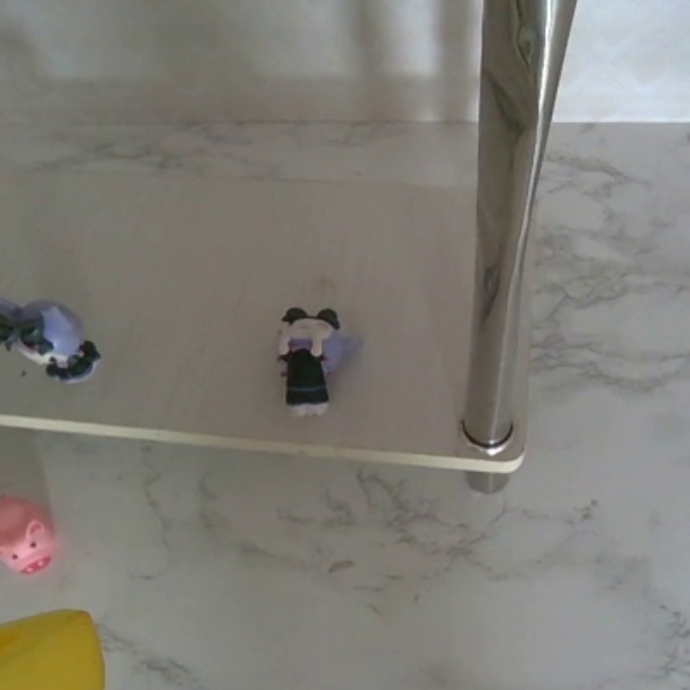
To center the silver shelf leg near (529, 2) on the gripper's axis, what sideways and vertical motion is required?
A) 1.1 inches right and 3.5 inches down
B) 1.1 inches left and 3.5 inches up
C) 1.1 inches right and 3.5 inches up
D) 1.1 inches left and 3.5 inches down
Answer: C) 1.1 inches right and 3.5 inches up
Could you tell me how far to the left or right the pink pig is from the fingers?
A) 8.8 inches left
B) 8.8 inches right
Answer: A) 8.8 inches left
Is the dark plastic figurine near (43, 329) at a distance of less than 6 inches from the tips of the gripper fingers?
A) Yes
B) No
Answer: B) No
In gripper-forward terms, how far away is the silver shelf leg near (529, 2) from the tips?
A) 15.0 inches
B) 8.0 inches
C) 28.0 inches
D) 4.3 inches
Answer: D) 4.3 inches
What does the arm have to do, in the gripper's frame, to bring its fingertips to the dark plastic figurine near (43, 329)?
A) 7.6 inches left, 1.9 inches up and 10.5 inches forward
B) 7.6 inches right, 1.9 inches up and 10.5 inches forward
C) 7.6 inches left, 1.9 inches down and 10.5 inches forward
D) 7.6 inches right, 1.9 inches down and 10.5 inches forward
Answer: C) 7.6 inches left, 1.9 inches down and 10.5 inches forward
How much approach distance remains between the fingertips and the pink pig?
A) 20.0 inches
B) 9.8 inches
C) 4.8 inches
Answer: B) 9.8 inches
